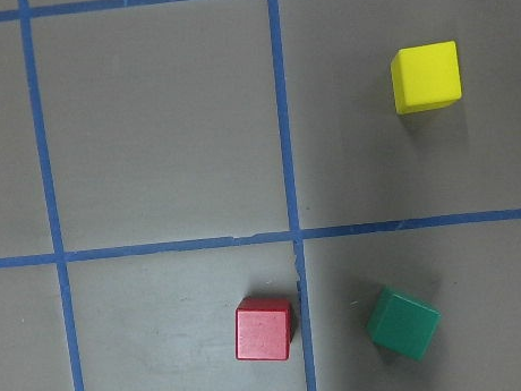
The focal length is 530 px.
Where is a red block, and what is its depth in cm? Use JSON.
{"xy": [262, 317], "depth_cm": 48.0}
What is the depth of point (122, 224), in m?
0.53
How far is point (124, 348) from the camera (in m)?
0.54
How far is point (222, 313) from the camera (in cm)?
53.7
